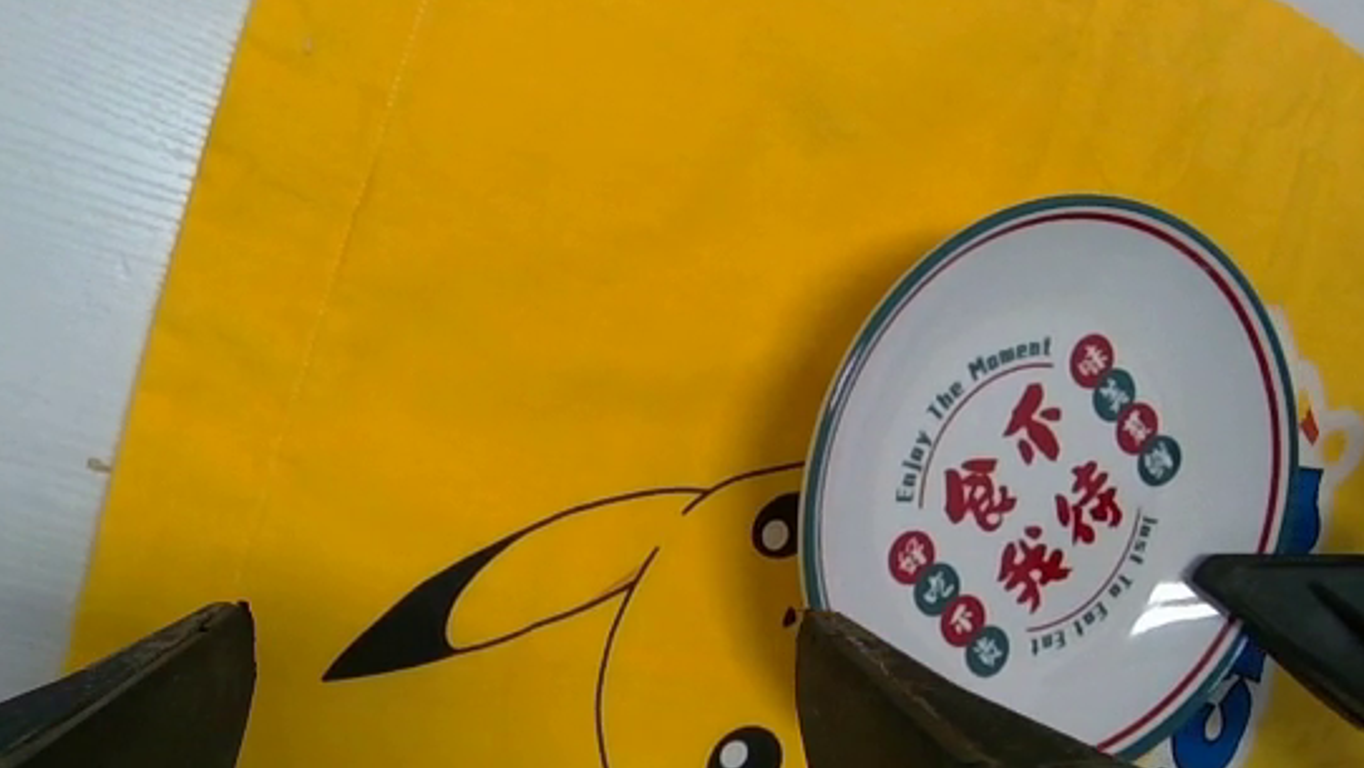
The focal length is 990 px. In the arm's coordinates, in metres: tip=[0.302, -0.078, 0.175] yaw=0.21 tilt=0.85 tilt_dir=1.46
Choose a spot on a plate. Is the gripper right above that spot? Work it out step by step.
Plate: pixel (1058, 421)
Spot straight below the gripper: (365, 531)
Gap right in the picture ≈ 0.235 m
Gap up in the picture ≈ 0.034 m
Picture right, in the arm's axes = (cos(yaw), sin(yaw)) = (cos(0.21), sin(0.21)) = (0.978, 0.208)
Picture up, in the arm's axes = (-sin(yaw), cos(yaw)) = (-0.208, 0.978)
Move = gap right × picture right + gap up × picture up = 0.235 × (0.978, 0.208) + 0.034 × (-0.208, 0.978) = (0.223, 0.082) m
New position = tip + move = (0.302, -0.078) + (0.223, 0.082) = (0.525, 0.004) m
Distance to move = √(0.223² + 0.082²) = 0.238 m
Lined up (within 0.02 m)? 0.238 ≥ 0.02, so no
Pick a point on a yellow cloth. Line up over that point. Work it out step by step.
Yellow cloth: pixel (564, 190)
Spot straight below the gripper: (365, 531)
Gap right in the picture ≈ 0.061 m
Gap up in the picture ≈ 0.104 m
Picture right, in the arm's axes = (cos(yaw), sin(yaw)) = (cos(0.21), sin(0.21)) = (0.978, 0.208)
Picture up, in the arm's axes = (-sin(yaw), cos(yaw)) = (-0.208, 0.978)
Move = gap right × picture right + gap up × picture up = 0.061 × (0.978, 0.208) + 0.104 × (-0.208, 0.978) = (0.038, 0.114) m
New position = tip + move = (0.302, -0.078) + (0.038, 0.114) = (0.340, 0.036) m
Distance to move = √(0.038² + 0.114²) = 0.120 m
Already lined up (within 0.02 m)? 0.120 ≥ 0.02, so no
